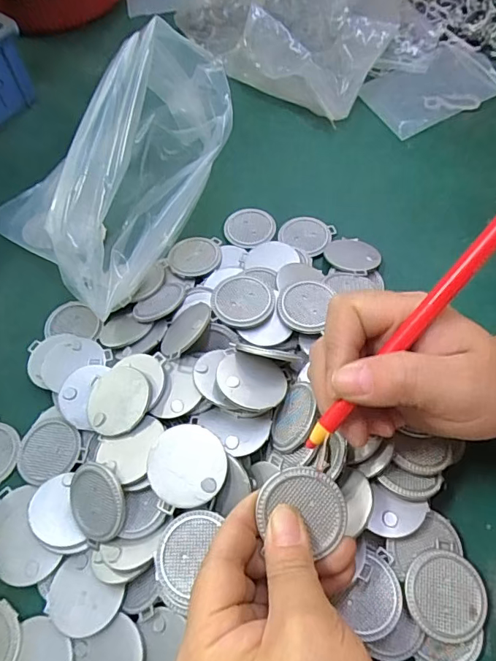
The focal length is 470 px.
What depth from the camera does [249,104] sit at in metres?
0.461

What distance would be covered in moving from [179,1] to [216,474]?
0.532 m

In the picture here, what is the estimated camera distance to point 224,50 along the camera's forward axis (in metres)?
0.480

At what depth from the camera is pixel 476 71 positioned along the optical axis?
0.445m

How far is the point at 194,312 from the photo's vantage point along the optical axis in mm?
306

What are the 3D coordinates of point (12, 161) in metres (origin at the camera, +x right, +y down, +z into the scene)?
(-0.220, -0.158, 0.437)

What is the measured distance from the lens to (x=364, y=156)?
41.6 centimetres

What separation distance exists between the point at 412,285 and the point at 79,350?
0.239 m

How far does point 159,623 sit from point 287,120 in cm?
40.8

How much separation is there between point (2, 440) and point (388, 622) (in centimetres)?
24.4

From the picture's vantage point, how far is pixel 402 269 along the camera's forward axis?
35.1 cm

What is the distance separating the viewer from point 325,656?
0.532 feet

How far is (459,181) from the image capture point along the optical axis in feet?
1.291

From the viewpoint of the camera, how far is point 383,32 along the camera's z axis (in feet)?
1.373

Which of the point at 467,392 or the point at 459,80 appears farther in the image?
the point at 459,80

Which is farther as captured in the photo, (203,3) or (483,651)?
(203,3)

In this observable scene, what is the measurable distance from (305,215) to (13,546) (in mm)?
299

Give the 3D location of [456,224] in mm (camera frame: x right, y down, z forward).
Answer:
(162, -82, 367)

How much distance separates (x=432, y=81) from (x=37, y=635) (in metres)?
0.520

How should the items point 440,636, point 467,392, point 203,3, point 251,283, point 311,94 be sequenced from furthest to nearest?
point 203,3 → point 311,94 → point 251,283 → point 440,636 → point 467,392

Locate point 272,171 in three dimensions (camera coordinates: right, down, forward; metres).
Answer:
(0.021, -0.142, 0.419)

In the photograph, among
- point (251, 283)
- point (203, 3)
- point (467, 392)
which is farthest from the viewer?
point (203, 3)

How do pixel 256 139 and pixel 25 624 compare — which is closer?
pixel 25 624
